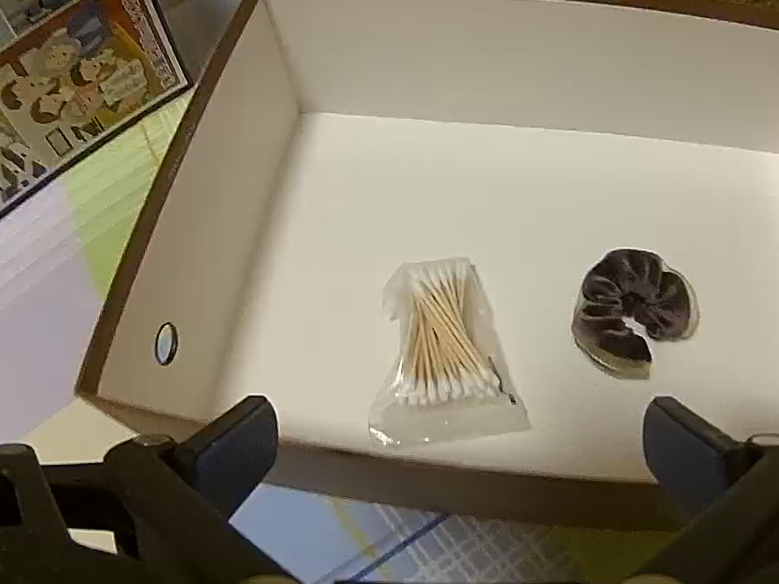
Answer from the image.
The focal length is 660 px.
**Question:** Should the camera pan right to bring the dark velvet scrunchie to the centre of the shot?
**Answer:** yes

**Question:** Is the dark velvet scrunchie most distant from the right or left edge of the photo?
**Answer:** left

